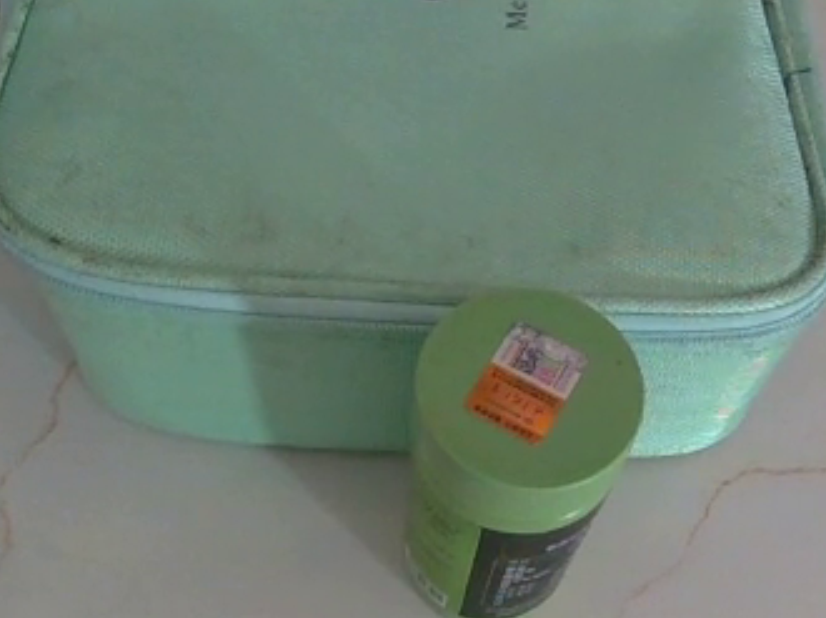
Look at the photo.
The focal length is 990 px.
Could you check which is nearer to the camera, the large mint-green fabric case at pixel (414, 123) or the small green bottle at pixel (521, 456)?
small green bottle
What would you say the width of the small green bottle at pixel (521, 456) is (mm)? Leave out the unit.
45
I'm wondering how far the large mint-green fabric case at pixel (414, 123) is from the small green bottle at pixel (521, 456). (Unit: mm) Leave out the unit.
102
